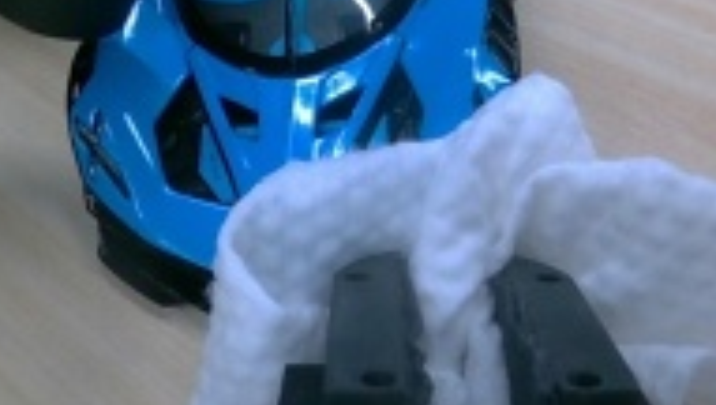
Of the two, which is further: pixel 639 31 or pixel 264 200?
pixel 639 31

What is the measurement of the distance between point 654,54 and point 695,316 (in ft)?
0.225

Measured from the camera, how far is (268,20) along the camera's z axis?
0.414 ft

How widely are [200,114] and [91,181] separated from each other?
0.019m

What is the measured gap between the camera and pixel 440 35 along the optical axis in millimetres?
123

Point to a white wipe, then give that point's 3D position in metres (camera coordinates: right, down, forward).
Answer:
(631, 256), at (0.030, 0.006, 0.088)

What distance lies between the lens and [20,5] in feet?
0.355

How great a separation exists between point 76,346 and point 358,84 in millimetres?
59

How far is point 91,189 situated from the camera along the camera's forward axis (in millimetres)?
123

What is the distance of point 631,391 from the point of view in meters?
0.065

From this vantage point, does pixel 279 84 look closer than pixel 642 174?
No

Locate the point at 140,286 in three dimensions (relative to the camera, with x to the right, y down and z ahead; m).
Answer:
(-0.034, 0.013, 0.127)

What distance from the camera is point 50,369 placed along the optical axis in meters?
0.125

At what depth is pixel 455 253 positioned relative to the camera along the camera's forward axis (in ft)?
0.290

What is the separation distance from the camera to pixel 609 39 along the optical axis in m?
0.147

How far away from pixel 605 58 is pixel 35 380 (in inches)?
4.28

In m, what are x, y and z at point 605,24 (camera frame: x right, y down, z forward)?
(0.045, -0.032, 0.149)

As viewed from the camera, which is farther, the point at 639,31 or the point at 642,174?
the point at 639,31
